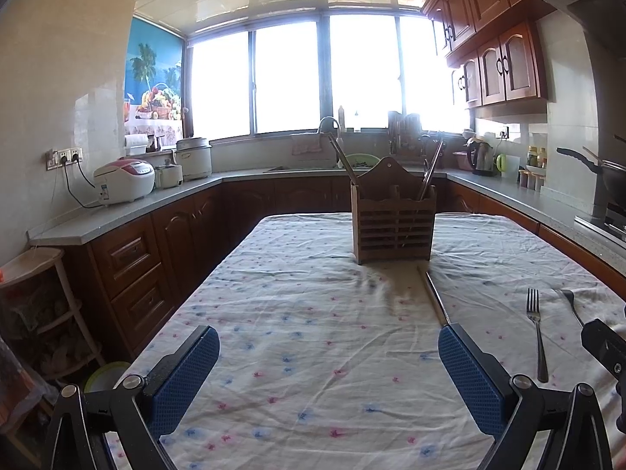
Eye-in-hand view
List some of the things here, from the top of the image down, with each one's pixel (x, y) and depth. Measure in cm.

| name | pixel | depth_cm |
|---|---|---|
| seasoning jar | [533, 153] | 112.3 |
| white rice cooker | [193, 154] | 157.6 |
| electric kettle | [480, 154] | 143.7 |
| seasoning jar | [542, 160] | 103.9 |
| white rice cooker | [125, 179] | 95.6 |
| brown wooden utensil holder | [387, 224] | 45.0 |
| silver fork | [532, 308] | 29.5 |
| metal spoon | [443, 319] | 30.5 |

